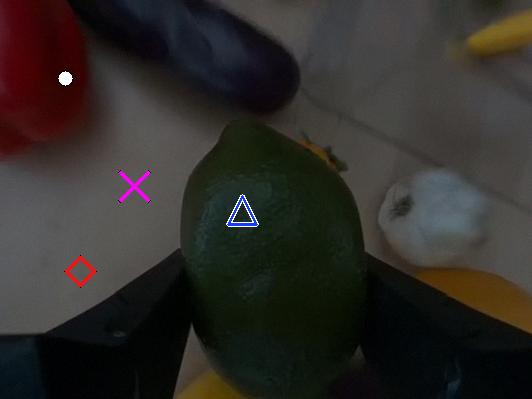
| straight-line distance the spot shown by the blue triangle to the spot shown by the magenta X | 11.1 cm. |
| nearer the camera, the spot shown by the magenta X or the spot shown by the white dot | The spot shown by the white dot. |
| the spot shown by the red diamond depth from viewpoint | 16.5 cm. |
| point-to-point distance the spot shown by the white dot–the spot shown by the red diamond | 8.8 cm. |
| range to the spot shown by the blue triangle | 8.1 cm. |
